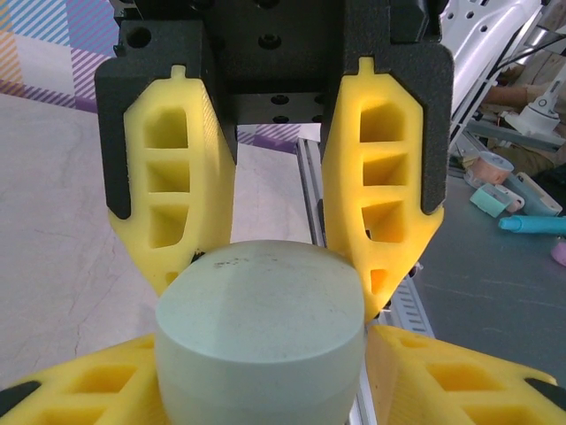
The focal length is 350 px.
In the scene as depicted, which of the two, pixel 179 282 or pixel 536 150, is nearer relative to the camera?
pixel 179 282

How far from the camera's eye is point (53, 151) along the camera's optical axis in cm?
49.3

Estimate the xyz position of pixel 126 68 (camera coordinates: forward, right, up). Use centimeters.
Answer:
(8.1, -3.6, 3.4)

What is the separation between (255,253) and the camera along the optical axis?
0.082 meters

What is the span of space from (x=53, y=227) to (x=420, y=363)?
43.0 cm

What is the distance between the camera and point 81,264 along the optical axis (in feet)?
1.195

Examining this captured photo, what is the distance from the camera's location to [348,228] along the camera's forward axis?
8.4 cm

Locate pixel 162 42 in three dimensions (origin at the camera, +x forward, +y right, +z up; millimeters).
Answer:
(83, -28, 41)

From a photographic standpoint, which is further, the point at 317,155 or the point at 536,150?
the point at 536,150

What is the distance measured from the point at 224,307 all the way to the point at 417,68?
0.067 meters

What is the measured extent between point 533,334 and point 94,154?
2.181 feet

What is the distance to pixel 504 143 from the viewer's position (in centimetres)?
115.6

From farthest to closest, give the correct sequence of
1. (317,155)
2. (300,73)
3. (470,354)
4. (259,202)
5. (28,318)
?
(317,155) → (259,202) → (28,318) → (300,73) → (470,354)

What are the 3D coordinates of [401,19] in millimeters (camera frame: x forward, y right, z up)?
(78, 28, 44)

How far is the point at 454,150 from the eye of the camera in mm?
858

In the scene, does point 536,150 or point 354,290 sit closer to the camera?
point 354,290

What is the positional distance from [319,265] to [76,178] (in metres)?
0.479

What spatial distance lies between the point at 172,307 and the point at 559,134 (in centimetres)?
150.0

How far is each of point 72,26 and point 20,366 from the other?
555 mm

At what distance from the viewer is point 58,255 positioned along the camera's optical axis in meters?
0.366

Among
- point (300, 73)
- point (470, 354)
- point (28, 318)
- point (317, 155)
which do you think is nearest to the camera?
point (470, 354)

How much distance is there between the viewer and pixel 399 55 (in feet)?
0.259

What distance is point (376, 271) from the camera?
88mm
